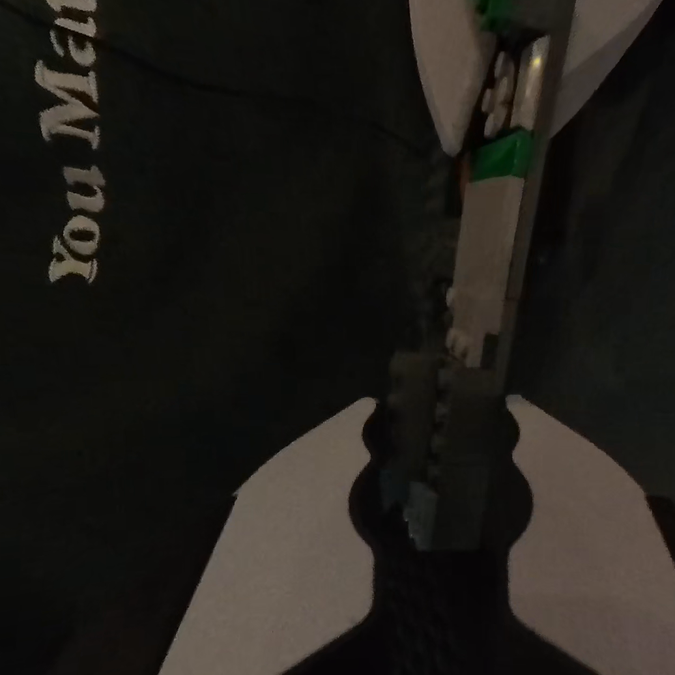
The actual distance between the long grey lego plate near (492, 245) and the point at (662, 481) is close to 8.9 cm.
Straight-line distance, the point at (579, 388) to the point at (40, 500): 21.0 cm.
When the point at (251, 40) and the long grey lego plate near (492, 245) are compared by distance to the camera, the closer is the long grey lego plate near (492, 245).
